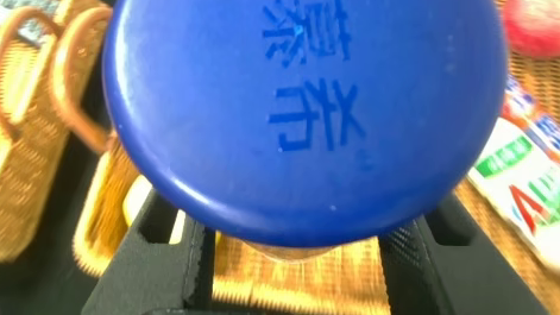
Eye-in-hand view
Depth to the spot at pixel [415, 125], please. 0.063 m
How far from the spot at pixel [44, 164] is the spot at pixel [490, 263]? 0.367 m
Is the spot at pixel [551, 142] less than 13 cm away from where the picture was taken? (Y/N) N
